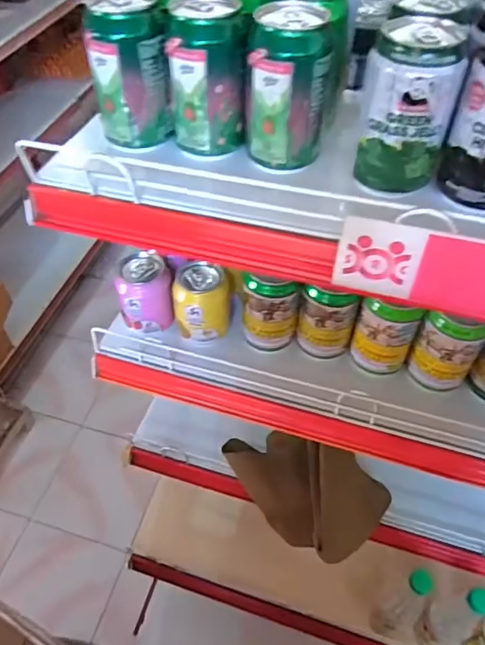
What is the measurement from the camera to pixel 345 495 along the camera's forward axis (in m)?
0.69

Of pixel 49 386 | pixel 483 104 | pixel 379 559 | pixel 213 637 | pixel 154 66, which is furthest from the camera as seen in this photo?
pixel 49 386

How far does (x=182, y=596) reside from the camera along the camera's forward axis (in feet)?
3.78

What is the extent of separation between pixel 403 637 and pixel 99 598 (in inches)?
28.21

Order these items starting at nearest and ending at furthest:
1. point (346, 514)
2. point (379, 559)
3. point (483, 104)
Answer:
point (483, 104) → point (346, 514) → point (379, 559)

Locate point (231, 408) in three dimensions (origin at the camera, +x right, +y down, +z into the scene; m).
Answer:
(-0.014, 0.105, 0.614)

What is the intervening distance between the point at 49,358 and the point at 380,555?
3.832 ft

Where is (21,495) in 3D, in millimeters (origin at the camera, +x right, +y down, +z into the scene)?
(-622, 488, 1411)

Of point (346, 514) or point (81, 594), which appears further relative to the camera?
point (81, 594)

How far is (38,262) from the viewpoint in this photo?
1.65 m

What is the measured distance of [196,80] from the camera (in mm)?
385

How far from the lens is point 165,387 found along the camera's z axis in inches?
24.52

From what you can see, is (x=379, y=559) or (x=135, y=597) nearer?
(x=379, y=559)

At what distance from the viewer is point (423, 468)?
0.57 meters

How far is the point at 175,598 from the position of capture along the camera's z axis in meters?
1.15

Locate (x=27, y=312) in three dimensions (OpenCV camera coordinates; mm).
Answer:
(-713, -32, 1652)

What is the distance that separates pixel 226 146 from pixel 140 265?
19.5 centimetres

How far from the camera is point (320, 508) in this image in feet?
2.20

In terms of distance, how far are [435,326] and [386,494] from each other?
1.011ft

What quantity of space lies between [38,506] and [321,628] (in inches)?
35.18

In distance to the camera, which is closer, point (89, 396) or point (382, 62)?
point (382, 62)

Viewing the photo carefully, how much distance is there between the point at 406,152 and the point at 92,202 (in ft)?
0.82

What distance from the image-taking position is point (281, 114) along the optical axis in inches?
15.20
